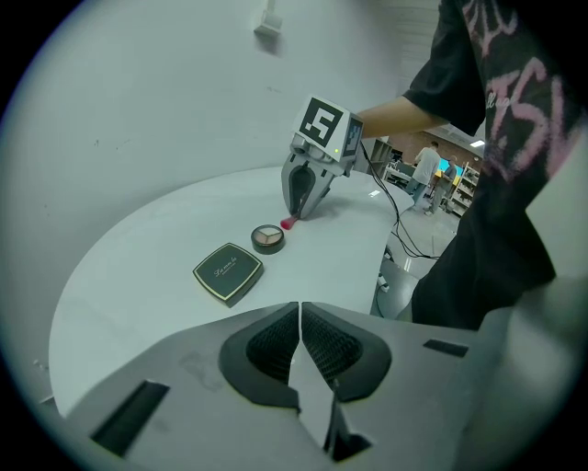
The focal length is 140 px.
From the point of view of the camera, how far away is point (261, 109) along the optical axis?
0.401 meters

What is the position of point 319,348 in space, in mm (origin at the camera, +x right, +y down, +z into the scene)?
(16, 77, 78)

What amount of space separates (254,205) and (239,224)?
0.237ft

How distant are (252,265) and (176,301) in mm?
106

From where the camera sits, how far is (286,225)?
9.63 inches

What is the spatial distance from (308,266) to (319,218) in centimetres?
12.7

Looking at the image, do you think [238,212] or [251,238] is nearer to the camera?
[251,238]

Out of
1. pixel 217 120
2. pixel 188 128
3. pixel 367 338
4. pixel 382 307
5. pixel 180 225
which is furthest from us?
pixel 382 307

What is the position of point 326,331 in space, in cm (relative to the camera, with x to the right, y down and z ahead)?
(1.8, 5.7, 7.2)

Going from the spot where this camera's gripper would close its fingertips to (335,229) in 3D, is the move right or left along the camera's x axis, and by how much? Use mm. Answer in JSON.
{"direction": "right", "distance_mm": 68}

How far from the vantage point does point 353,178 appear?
557 mm

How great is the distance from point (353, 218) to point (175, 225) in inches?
14.94

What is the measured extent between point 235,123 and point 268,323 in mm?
566

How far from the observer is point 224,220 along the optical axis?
0.826 feet

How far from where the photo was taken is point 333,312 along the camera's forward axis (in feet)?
0.288

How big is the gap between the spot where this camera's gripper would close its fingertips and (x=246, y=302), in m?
0.075

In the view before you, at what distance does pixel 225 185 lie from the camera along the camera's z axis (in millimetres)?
381

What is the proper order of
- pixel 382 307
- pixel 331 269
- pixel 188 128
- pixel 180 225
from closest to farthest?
pixel 331 269 < pixel 180 225 < pixel 188 128 < pixel 382 307

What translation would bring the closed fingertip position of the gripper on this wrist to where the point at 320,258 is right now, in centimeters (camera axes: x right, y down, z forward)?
(2.8, -1.9, 9.1)

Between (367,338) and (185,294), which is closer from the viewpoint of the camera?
(367,338)

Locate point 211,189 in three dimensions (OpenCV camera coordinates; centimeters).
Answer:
(-24.7, -13.6, 35.9)

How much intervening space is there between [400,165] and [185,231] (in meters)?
4.299

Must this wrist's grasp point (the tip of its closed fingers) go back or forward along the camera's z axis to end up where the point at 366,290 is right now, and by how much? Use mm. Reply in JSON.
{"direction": "forward", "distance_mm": 55}

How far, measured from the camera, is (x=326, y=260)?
20.0 centimetres

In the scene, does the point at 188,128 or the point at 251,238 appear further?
the point at 188,128

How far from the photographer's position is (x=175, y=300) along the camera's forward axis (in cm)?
12.7

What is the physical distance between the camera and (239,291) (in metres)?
0.136
